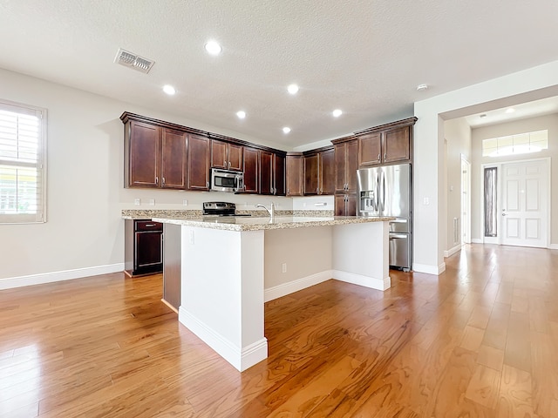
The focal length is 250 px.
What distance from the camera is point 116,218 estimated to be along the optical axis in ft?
13.0

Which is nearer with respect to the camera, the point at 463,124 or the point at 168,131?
the point at 168,131

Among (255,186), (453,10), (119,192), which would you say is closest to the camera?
(453,10)

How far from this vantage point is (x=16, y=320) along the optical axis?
2.28 meters

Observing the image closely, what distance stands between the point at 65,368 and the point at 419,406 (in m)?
2.07

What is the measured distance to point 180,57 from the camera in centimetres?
275

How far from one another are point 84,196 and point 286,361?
12.2 feet

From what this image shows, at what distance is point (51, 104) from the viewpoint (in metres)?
3.42

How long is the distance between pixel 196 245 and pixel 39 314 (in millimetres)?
1775

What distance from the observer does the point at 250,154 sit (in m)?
5.48

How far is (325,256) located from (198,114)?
131 inches

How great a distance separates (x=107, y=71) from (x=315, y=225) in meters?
3.17

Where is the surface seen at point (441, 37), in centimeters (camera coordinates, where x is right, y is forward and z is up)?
(155, 241, 164)

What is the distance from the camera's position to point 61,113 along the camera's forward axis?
3494mm

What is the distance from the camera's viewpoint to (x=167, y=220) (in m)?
2.29

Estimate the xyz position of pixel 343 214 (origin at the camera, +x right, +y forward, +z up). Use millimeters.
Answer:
(1263, 4988, -112)

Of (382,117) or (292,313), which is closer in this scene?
(292,313)

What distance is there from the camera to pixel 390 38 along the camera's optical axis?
2453mm

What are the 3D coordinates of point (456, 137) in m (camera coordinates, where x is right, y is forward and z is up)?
(3.93, 5.60, 1.59)

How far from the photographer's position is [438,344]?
6.07 ft

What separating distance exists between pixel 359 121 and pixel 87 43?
13.8 feet

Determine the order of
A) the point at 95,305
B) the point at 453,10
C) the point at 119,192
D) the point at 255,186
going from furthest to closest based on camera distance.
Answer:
the point at 255,186, the point at 119,192, the point at 95,305, the point at 453,10
